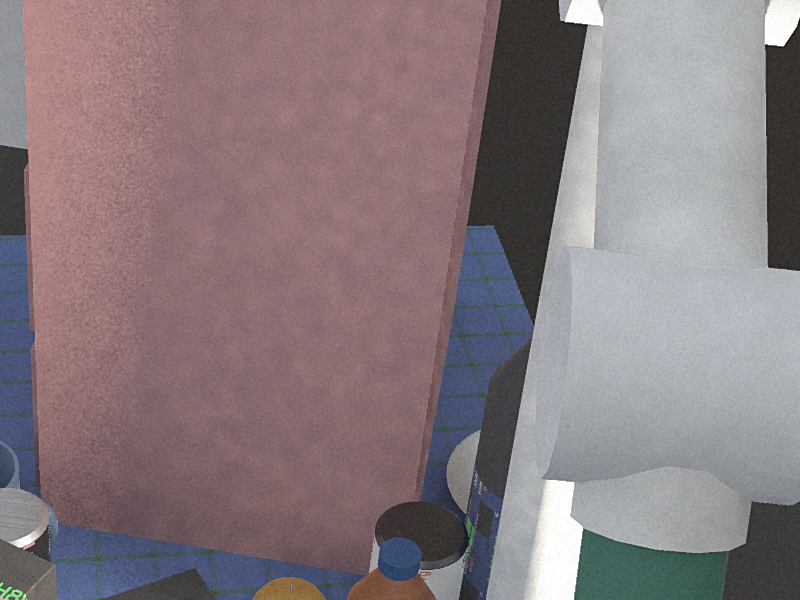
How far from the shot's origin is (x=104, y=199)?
3.979 feet

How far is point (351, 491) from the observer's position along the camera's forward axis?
4.429 ft

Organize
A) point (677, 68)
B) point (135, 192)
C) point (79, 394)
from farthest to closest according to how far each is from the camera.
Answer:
point (79, 394) → point (135, 192) → point (677, 68)

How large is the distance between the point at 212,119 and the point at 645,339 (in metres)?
0.536

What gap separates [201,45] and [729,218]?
493 millimetres

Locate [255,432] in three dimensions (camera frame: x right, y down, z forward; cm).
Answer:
(-11.5, 10.5, 132.6)

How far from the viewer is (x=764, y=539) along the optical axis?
8.194 feet

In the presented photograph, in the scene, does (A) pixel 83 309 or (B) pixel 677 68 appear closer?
(B) pixel 677 68

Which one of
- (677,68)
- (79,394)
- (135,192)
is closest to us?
(677,68)

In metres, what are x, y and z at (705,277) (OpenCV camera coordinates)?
(0.133, -0.010, 0.725)

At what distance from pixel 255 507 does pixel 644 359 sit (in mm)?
725

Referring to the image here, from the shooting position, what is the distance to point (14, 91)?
3.929ft

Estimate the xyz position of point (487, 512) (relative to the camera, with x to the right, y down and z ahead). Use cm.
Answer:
(6.8, 16.4, 128.7)

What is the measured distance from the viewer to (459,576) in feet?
4.268

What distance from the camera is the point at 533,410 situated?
100.5 centimetres

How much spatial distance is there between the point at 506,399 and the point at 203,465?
27.6 cm

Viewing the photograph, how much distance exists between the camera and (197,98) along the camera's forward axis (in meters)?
1.153

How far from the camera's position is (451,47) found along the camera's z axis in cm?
110.4

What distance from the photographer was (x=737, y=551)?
247.1 cm

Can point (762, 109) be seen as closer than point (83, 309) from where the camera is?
Yes

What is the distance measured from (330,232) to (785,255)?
6.779ft

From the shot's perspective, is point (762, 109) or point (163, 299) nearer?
point (762, 109)
